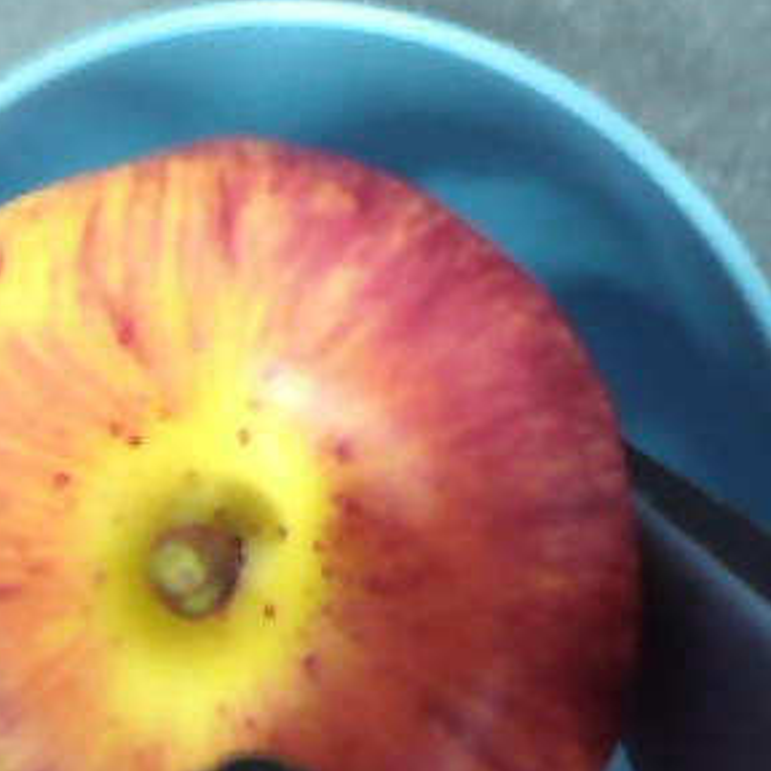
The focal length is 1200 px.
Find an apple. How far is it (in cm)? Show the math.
Pixel: (228, 461)
Edges: (232, 140), (232, 756)
Span in the image = 756 - 140 = 616 px
Real span ≈ 4.6 cm
Depth = focal length * real span / span in the image = 1200 * 4.6 / 616 = 9.0 cm
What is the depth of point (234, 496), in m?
0.086
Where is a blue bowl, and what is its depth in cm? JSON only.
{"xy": [418, 97], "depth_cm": 15.6}
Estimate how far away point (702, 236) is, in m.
0.133
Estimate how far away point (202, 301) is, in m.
0.089
